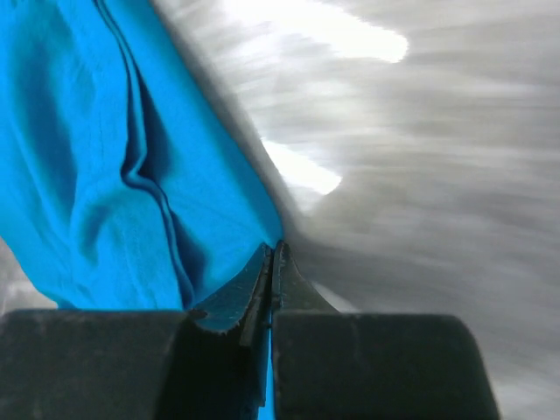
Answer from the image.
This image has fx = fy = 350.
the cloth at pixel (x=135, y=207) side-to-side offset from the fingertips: left: 3 inches
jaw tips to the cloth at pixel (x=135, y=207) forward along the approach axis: 1 inch
